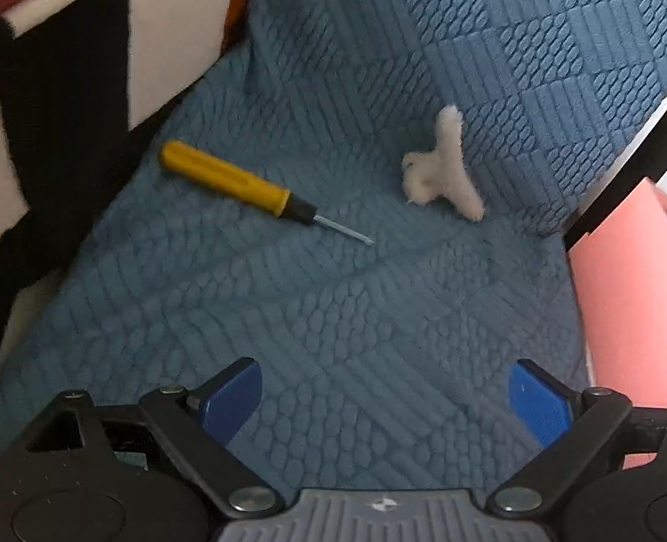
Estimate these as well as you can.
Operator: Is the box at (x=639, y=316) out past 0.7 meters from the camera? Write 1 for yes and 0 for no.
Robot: 0
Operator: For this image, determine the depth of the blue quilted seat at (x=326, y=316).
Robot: 0.285 meters
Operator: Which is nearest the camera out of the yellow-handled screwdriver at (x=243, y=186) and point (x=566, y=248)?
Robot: the yellow-handled screwdriver at (x=243, y=186)
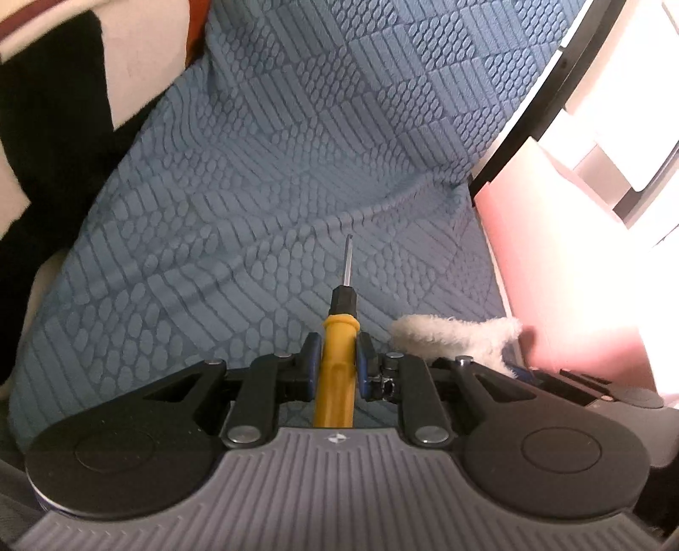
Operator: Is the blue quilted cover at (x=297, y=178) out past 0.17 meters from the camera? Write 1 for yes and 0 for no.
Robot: 1
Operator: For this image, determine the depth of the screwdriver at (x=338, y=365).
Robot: 0.123 meters
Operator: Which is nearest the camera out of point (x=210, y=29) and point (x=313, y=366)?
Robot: point (x=313, y=366)
